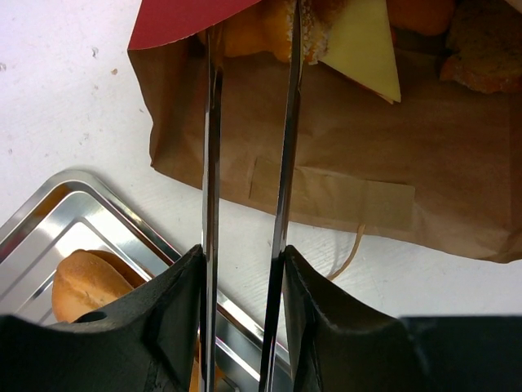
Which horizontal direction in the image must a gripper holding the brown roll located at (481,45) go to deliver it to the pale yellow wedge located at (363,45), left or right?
left
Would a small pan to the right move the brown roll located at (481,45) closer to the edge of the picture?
no
